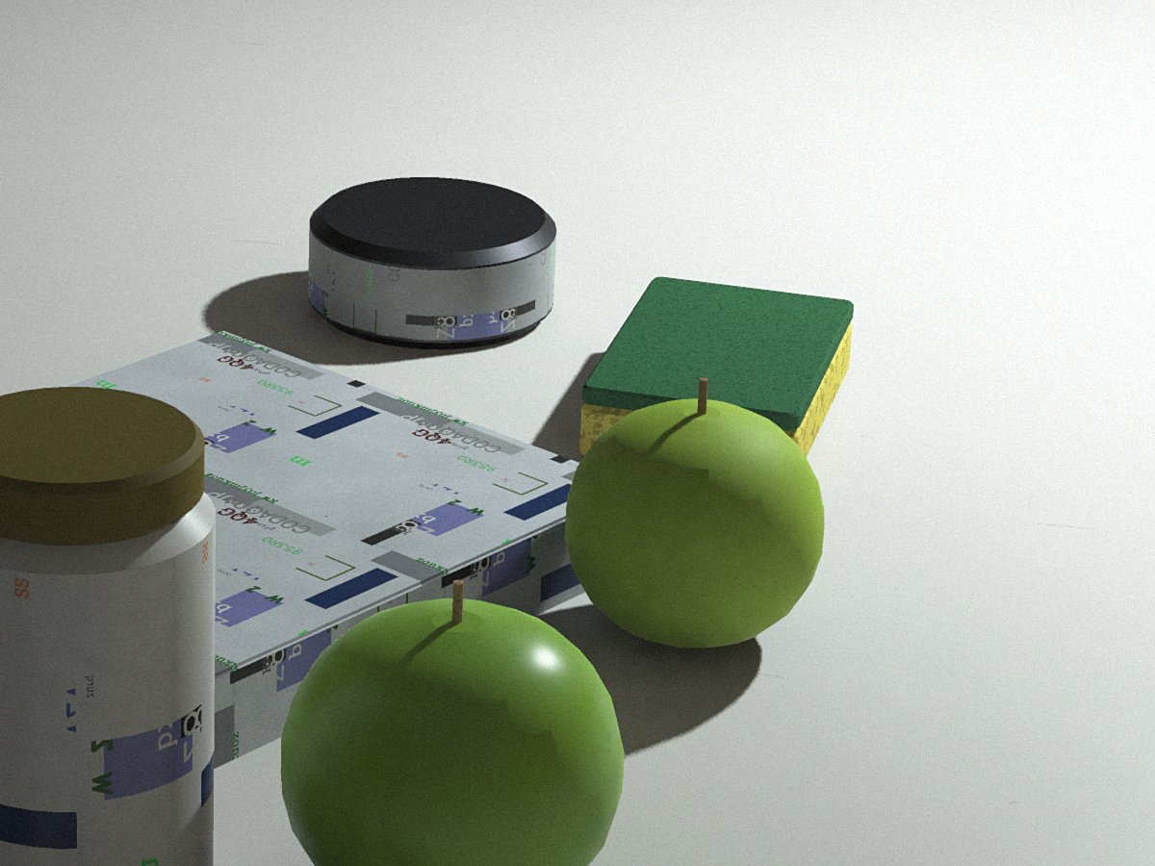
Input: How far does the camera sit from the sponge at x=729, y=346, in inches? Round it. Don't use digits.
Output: Forty-six inches.
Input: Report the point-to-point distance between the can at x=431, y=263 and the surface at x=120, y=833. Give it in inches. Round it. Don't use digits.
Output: Sixteen inches.
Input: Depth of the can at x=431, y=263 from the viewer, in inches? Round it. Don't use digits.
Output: Forty-eight inches.
